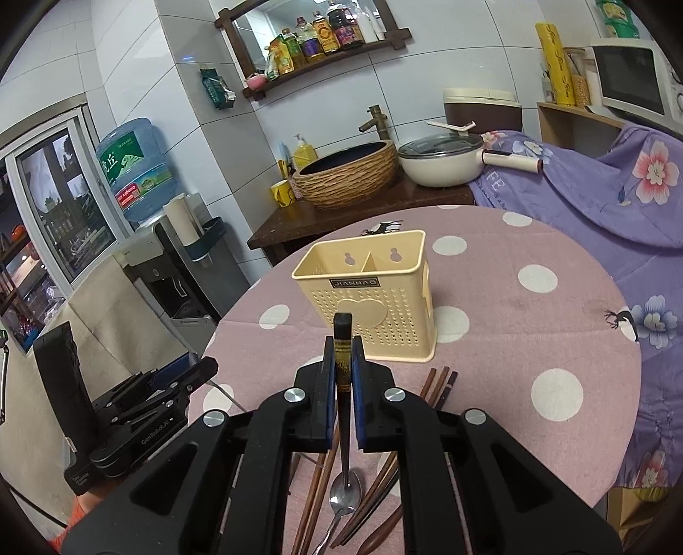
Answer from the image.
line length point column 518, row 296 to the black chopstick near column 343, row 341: 35.0 centimeters
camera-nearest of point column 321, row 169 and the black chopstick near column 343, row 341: The black chopstick near column 343, row 341
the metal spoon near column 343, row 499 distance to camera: 19.1 centimeters
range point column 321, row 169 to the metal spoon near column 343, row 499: 105.4 centimeters
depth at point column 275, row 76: 84.0 centimeters
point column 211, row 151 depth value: 79.7 centimeters
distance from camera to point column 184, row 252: 82.2 centimeters
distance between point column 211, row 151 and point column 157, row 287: 60.5 centimeters
